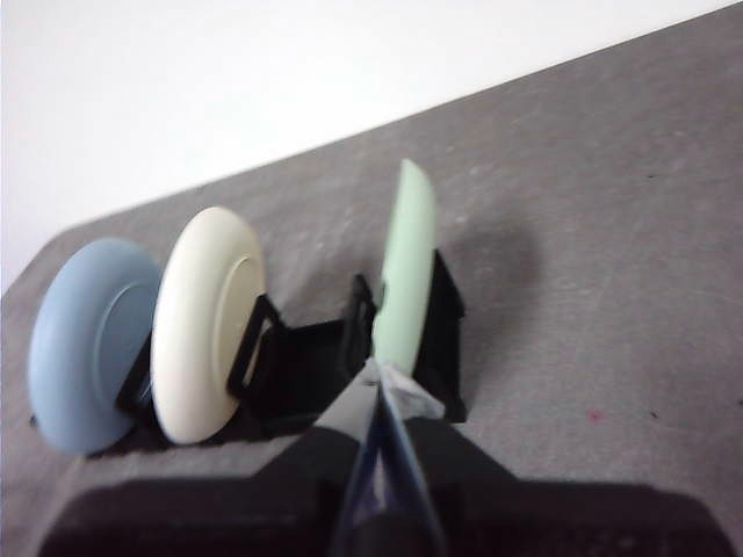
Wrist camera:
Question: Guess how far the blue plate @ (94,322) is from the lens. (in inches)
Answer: Approx. 17 inches.

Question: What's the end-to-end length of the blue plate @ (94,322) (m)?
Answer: Approx. 0.18 metres.

